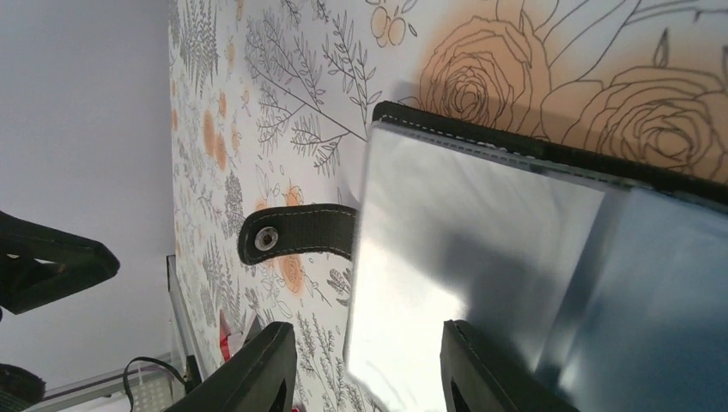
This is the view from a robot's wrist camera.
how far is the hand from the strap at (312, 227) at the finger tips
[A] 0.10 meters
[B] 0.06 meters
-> [B]
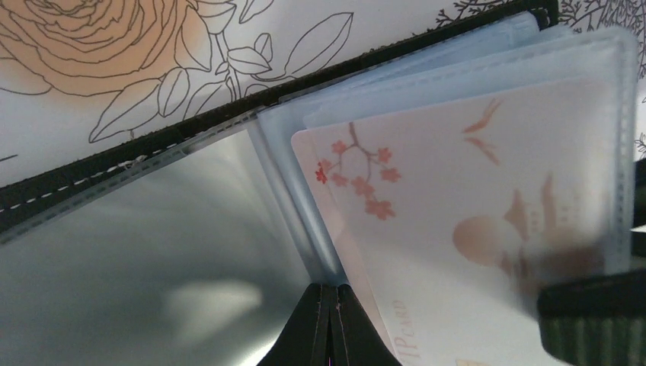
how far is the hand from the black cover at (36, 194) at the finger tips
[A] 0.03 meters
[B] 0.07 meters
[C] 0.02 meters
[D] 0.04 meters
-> [B]
